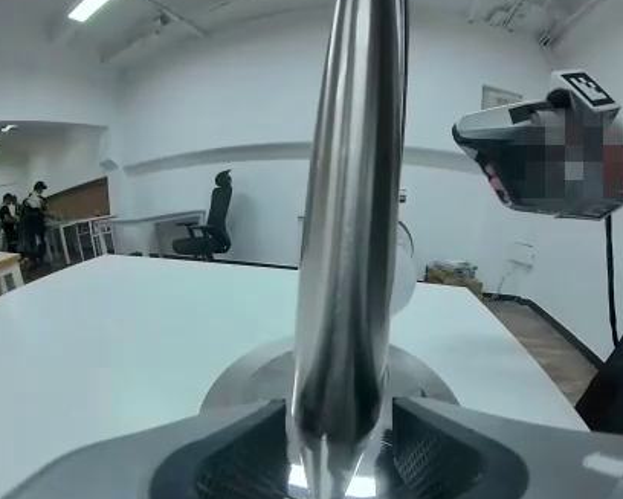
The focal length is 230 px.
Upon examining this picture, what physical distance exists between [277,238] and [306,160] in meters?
0.935

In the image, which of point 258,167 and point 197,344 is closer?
point 197,344

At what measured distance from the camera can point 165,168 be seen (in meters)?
2.952

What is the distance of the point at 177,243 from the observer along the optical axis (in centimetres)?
228.1

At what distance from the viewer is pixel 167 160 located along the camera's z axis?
2.905 m

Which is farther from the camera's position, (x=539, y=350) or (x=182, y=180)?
(x=182, y=180)

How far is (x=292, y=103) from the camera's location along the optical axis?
226.7cm

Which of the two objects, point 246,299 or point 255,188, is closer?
point 246,299

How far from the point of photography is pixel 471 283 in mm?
1916

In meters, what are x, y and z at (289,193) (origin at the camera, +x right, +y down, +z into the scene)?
(-0.249, -0.634, 2.584)

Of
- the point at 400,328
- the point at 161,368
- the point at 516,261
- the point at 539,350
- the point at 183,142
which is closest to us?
the point at 161,368

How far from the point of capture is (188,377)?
0.178m

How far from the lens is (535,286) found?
1.900 meters

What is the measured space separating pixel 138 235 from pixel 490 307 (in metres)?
4.880

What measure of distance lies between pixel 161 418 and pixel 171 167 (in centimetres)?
355.7

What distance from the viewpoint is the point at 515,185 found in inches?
7.88

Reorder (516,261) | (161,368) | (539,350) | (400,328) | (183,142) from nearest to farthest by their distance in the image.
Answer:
(161,368), (400,328), (539,350), (516,261), (183,142)

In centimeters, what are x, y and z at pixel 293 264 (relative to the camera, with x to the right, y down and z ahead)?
(-21.1, 17.9, 274.7)

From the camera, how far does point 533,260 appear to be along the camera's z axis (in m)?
1.881

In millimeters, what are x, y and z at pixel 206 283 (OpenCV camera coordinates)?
(-178, 53, 373)

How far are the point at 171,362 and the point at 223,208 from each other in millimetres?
2386

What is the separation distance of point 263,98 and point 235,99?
344 mm

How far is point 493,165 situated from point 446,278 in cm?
203.4
